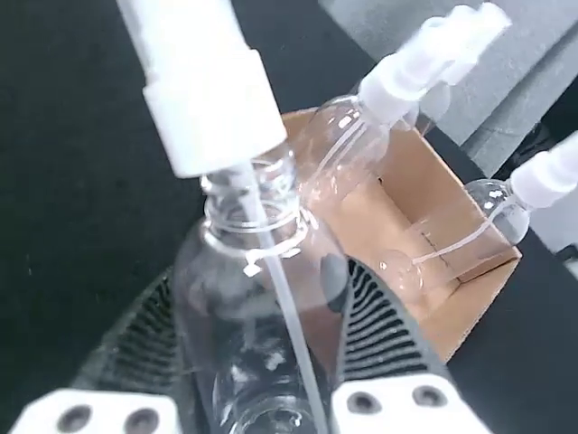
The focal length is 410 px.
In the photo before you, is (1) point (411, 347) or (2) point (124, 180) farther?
(2) point (124, 180)

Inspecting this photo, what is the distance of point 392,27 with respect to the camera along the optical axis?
0.550 metres

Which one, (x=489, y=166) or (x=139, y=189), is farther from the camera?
(x=489, y=166)

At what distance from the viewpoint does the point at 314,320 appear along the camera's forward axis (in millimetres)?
100

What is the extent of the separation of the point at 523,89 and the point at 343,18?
0.251 metres

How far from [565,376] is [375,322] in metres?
0.304

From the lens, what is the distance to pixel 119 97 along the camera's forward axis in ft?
0.876

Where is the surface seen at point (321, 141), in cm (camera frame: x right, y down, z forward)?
(1.8, -3.5, 20.0)

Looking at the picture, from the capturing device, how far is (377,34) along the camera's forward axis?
0.562 meters

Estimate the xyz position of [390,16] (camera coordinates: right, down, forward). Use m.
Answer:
(0.139, -0.259, 0.542)

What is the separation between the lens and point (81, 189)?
0.729ft

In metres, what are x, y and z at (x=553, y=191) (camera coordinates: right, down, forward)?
(0.131, -0.011, 0.201)

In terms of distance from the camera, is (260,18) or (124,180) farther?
(260,18)

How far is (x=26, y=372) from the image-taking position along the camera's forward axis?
16.9cm

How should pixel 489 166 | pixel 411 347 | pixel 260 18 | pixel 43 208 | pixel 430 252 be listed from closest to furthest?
pixel 411 347, pixel 43 208, pixel 430 252, pixel 260 18, pixel 489 166

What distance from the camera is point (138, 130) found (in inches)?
10.21

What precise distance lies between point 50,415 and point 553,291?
0.407 metres

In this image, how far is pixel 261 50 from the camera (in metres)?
0.368

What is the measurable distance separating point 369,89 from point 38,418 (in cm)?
16.6

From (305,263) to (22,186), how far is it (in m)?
0.178

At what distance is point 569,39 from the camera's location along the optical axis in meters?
0.470

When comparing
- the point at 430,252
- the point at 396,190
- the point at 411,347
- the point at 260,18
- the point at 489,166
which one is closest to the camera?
the point at 411,347

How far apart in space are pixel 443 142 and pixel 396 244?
19.4cm
